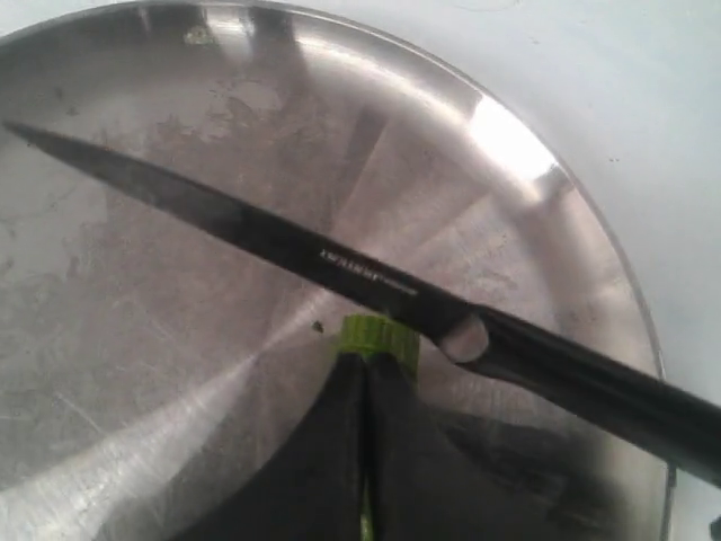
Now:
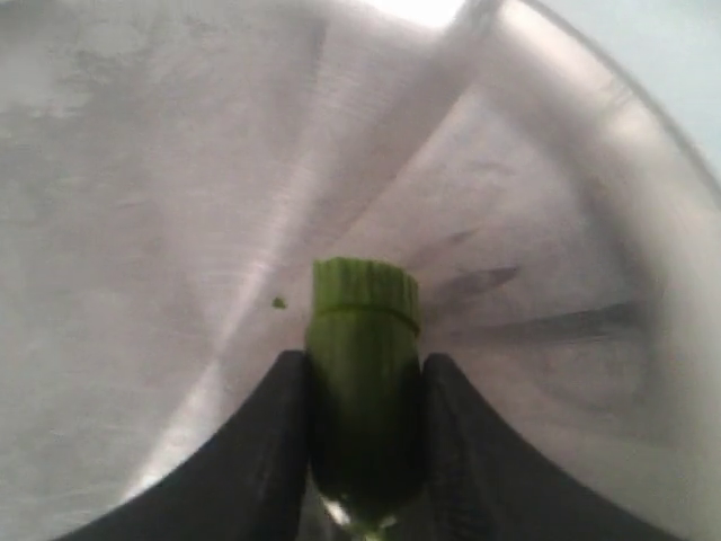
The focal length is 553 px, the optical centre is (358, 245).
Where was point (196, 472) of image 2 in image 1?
on the gripper
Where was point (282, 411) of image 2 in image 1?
on the gripper
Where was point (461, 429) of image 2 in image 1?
on the gripper
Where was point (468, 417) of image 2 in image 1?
on the gripper
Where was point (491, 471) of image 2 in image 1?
on the gripper
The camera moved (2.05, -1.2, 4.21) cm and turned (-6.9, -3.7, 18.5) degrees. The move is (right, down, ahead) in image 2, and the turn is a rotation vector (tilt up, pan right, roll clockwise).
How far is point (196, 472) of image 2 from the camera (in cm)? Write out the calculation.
Match in image 1: it moves with the camera, so can't triangulate
Depth by eye ≈ 7.3 cm
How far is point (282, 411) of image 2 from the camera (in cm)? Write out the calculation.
Match in image 1: it moves with the camera, so can't triangulate
Depth by eye ≈ 9.0 cm
